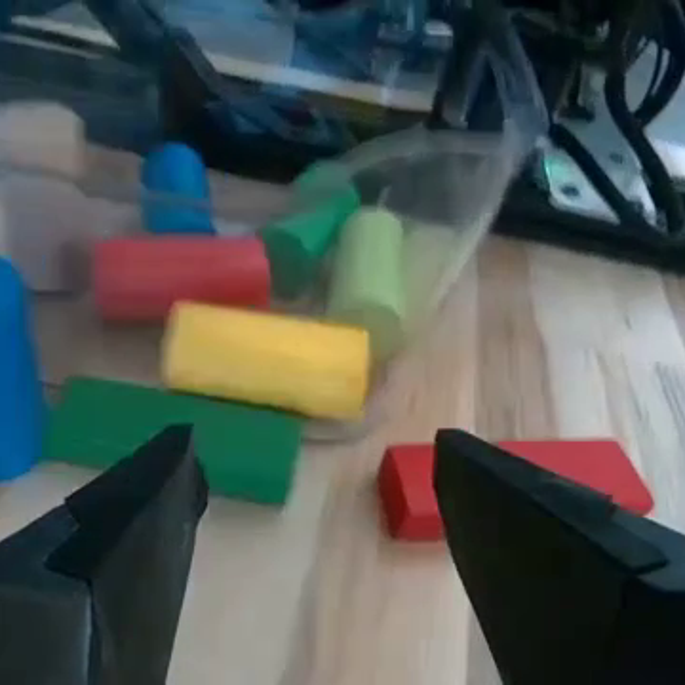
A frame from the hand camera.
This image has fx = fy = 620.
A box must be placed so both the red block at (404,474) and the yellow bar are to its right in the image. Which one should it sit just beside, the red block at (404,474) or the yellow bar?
the yellow bar
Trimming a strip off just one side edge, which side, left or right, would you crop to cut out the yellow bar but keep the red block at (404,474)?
left
